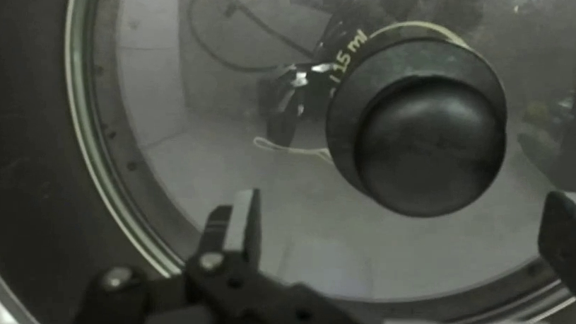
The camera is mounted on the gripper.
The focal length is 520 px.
Can you tell if the frying pan @ <5, 107> is more than 0.08 m away from the camera? Format: JSON
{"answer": true}

Estimate depth: the point at <212, 245>. Use metres. Format: JSON
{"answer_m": 0.126}

Checking: how far is the point at <396, 253> from my camera right now? Use metres. Format: JSON
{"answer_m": 0.240}

What's the range from the camera to the point at <41, 71>? Use metres. Format: JSON
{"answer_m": 0.194}

